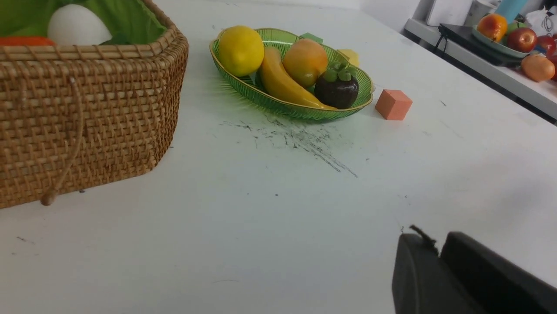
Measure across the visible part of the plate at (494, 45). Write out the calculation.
Real size ~ 18.4 cm
Edge pixels: (472, 30), (522, 57)
Apparent size = sqrt((522 - 472)**2 + (57 - 30)**2) = 57 px
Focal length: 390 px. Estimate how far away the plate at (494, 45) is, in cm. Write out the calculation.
Depth = focal length * real size / apparent size = 390 * 18.4 / 57 = 125.9 cm
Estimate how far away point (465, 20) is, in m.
1.41
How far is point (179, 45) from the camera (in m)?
0.34
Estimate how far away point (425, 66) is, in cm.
92.1
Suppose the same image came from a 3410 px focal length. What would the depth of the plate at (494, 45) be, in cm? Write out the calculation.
Depth = focal length * real size / apparent size = 3410 * 18.4 / 57 = 1100.8 cm
